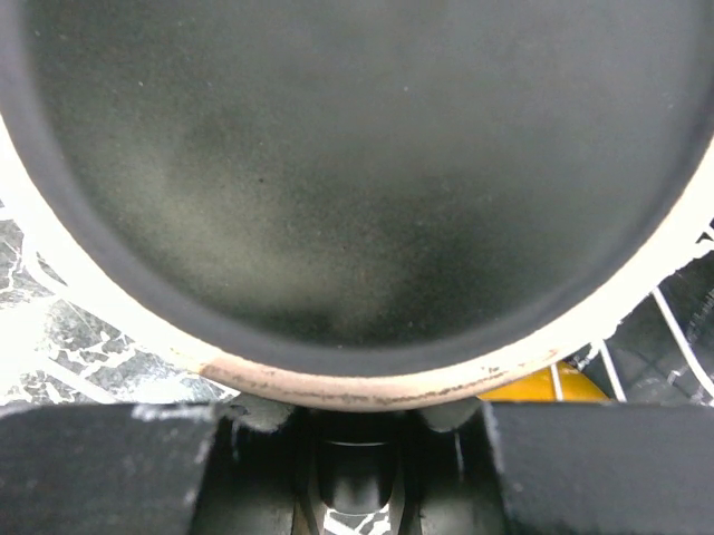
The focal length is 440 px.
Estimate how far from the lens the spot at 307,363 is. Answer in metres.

0.057 metres

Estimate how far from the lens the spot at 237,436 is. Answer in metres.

0.038 metres

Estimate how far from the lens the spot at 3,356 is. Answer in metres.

0.224 metres

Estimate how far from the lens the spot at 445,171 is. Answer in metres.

0.060 metres

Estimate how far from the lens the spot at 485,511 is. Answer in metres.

0.031 metres

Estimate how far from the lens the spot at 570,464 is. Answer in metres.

0.031 metres

